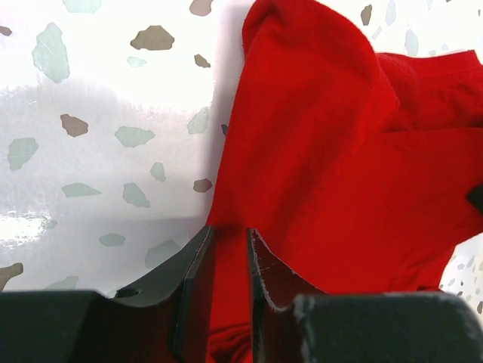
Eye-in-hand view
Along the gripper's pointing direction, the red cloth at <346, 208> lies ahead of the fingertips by 3.5cm.
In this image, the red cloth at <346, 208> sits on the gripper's right.
